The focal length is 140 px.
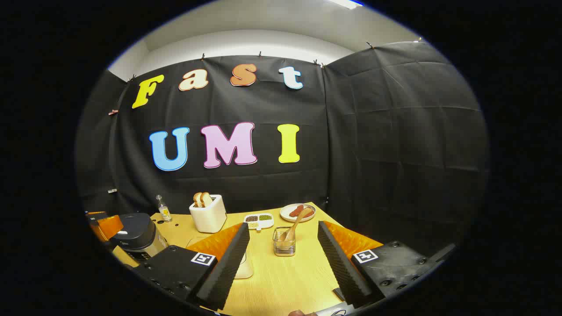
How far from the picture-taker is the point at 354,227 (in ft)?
2.964

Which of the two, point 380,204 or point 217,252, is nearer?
point 217,252

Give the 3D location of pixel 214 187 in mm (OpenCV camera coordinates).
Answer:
(-458, 199, 853)

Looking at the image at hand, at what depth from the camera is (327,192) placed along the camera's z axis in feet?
3.715

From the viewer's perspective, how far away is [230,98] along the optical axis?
0.897 meters

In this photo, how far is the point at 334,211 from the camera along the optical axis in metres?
1.098

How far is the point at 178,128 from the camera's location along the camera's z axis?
0.772 meters

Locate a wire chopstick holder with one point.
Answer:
[283, 245]

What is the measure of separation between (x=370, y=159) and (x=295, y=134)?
0.600m

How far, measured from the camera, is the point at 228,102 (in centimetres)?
88.9

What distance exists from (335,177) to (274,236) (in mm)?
827

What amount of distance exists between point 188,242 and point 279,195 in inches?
28.03

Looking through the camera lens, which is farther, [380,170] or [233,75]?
[233,75]

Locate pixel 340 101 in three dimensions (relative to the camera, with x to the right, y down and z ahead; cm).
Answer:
(50.7, -59.9, 105.0)

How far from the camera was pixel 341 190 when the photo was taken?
1.055 meters

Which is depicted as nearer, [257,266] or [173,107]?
[257,266]

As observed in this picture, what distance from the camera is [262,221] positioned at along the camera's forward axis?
0.676m

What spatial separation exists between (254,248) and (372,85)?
1.342 m
